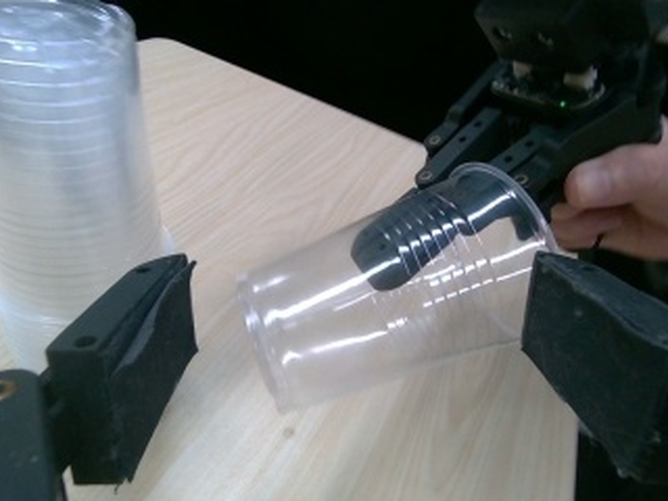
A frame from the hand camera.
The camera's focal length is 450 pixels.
What's the spatial distance between pixel <435, 335> and the held cup at <395, 303>?
The direct distance between pixel <435, 335> and the held cup at <395, 303> works out to 18 millimetres.
the camera and pixel <3, 124> less than 50 millimetres apart? Yes or no?
no
Let me know whether pixel <558, 376> is farther from the camera than 200 millimetres. Yes or no?
no
